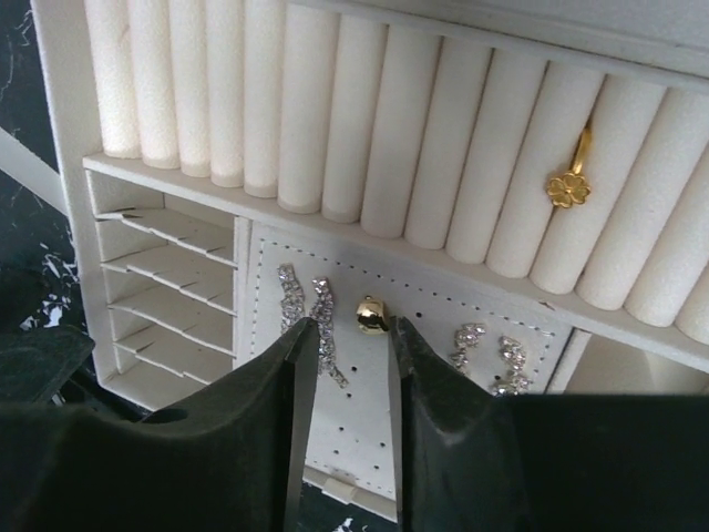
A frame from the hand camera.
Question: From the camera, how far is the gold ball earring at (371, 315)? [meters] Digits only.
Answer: 0.151

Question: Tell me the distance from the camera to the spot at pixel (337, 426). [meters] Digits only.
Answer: 0.176

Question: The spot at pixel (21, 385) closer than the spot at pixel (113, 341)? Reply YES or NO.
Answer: YES

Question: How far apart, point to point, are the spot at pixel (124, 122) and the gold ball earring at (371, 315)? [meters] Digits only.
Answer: 0.104

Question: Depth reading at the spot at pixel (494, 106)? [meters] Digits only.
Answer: 0.119

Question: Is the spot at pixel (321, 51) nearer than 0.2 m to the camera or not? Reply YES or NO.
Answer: YES

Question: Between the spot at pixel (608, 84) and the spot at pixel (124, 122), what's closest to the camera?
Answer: spot at pixel (608, 84)

